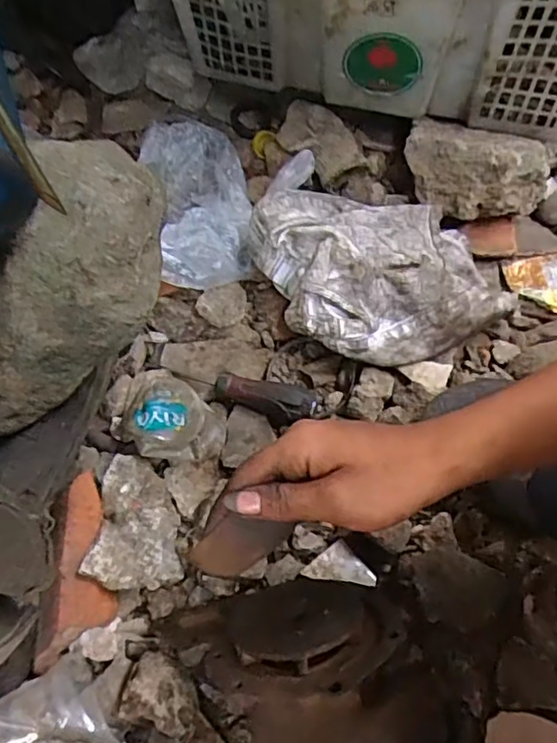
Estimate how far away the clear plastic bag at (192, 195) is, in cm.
65.1
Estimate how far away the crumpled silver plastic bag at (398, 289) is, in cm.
58.0
